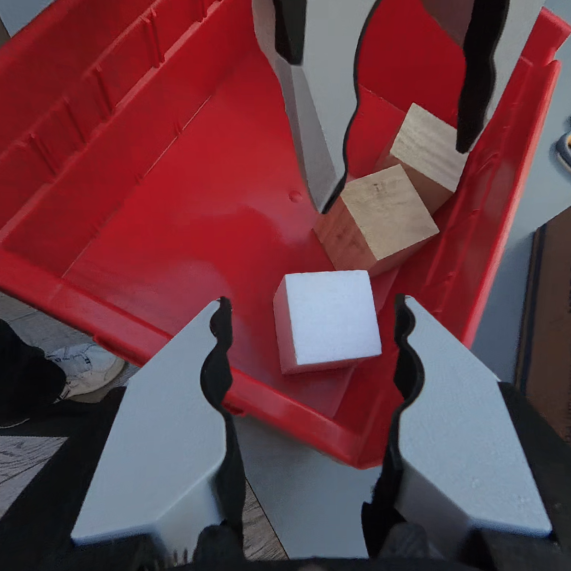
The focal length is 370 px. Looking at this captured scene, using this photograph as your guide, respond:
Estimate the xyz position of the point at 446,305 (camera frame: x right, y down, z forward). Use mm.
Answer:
(80, 11, 175)

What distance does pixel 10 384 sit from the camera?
0.514 metres

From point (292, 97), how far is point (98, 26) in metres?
0.120

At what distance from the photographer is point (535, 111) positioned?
0.690ft

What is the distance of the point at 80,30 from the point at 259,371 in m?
0.183

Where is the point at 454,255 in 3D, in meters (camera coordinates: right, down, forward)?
(0.093, -0.015, 0.197)

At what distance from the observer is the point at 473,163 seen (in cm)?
25.6

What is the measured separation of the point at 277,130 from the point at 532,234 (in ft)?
0.755

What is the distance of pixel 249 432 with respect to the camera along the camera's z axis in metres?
0.216

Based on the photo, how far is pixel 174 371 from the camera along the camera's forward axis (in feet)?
0.316

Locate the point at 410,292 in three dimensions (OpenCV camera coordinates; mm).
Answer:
(79, 6, 225)

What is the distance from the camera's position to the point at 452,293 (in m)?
0.175

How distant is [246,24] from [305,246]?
172 millimetres

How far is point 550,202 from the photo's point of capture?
0.328 metres

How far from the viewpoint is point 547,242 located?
0.927ft

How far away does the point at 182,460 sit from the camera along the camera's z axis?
7.1 centimetres
